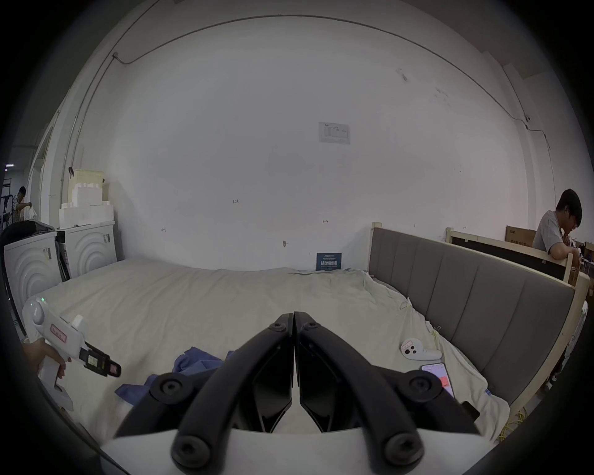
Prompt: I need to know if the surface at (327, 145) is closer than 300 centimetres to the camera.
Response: Yep

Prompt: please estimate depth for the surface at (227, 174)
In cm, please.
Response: 110.1

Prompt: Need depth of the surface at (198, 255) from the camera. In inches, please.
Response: 46.3

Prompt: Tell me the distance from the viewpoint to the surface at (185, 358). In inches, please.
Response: 13.4

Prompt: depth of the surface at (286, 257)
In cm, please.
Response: 119.6

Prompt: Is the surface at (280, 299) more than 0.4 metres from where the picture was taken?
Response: Yep

